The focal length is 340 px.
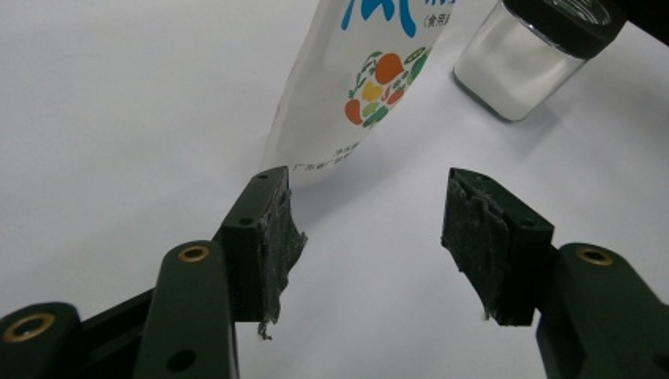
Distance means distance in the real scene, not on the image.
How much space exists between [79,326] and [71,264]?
10.3cm

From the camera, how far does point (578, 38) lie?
20.8 cm

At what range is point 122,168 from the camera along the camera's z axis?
0.544 feet

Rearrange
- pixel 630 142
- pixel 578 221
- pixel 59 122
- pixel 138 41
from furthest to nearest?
pixel 630 142 > pixel 578 221 > pixel 138 41 > pixel 59 122

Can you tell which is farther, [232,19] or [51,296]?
[232,19]

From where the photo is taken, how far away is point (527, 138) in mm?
270

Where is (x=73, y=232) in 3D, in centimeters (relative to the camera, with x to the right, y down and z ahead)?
(-11.1, 1.8, 14.4)

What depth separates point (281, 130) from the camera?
0.466 feet

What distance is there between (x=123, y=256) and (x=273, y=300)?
0.097 meters

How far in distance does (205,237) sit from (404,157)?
0.130 m

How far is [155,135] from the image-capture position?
0.591 feet

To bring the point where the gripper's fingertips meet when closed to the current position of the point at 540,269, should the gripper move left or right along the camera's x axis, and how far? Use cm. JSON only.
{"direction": "right", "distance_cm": 3.4}

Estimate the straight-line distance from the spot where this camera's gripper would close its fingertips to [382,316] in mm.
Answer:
78

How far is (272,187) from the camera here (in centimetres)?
9.2

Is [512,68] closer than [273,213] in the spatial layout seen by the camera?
No

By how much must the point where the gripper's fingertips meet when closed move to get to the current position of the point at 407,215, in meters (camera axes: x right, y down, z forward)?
(0.032, 0.013, 0.086)

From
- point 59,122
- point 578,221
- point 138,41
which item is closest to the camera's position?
point 59,122

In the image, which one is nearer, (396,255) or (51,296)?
(51,296)

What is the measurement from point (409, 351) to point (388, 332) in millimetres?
12

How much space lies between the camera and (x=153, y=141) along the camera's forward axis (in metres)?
0.178

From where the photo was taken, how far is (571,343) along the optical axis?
62mm

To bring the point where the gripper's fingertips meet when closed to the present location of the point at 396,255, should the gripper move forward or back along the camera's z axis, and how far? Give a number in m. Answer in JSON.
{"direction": "forward", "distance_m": 0.070}

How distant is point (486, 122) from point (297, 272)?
194 mm

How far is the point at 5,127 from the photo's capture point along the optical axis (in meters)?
0.161

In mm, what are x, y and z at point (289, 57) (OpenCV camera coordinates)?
(-32, -93, 242)

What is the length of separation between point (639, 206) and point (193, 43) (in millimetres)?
349

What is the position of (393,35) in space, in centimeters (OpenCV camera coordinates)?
(2.3, -5.9, 13.2)
